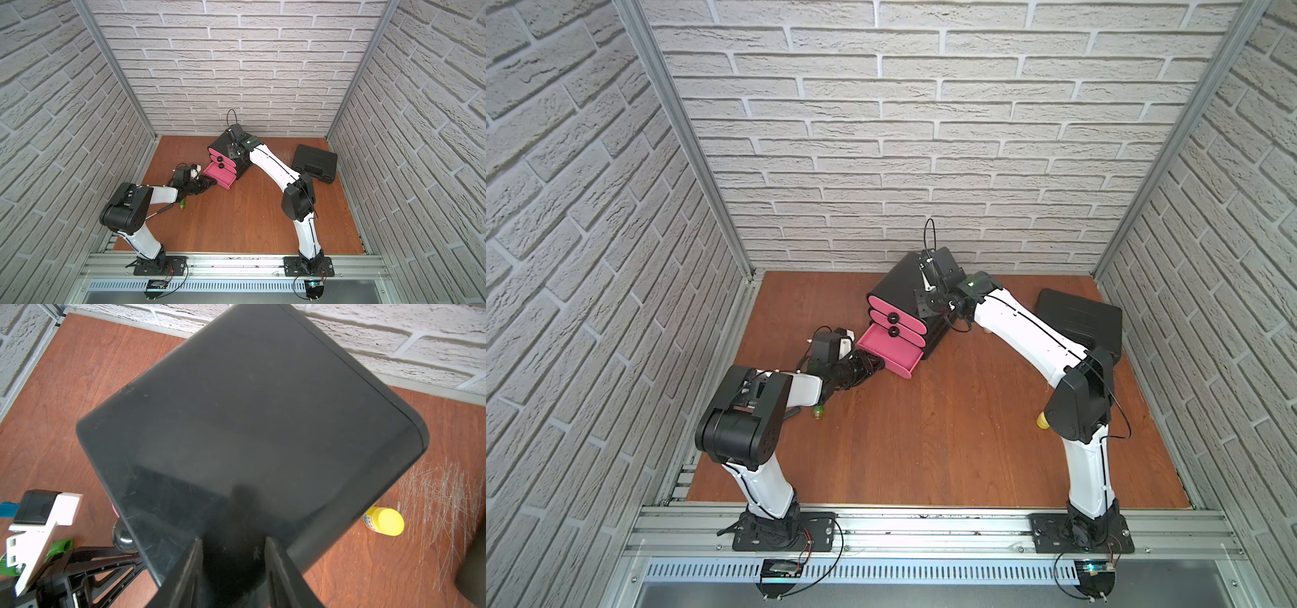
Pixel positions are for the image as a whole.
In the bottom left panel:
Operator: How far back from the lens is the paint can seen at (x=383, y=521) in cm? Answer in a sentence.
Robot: The camera is 23.4 centimetres from the paint can seen at (x=383, y=521).
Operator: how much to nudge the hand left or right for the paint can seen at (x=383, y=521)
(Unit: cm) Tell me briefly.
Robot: About 20.2 centimetres right.
